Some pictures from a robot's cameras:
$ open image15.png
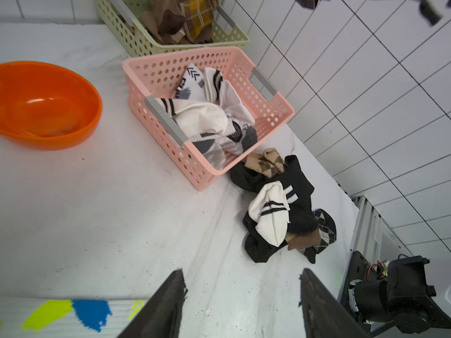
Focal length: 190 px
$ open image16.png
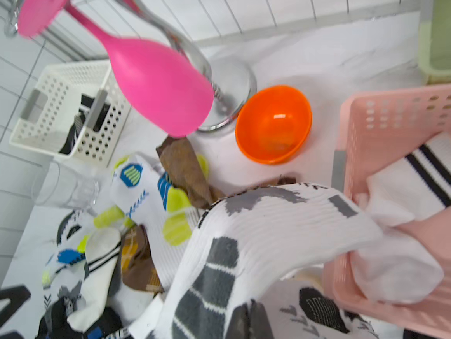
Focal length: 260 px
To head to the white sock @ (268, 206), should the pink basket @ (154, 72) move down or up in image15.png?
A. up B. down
B.
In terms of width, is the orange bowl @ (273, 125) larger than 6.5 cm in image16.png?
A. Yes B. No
A.
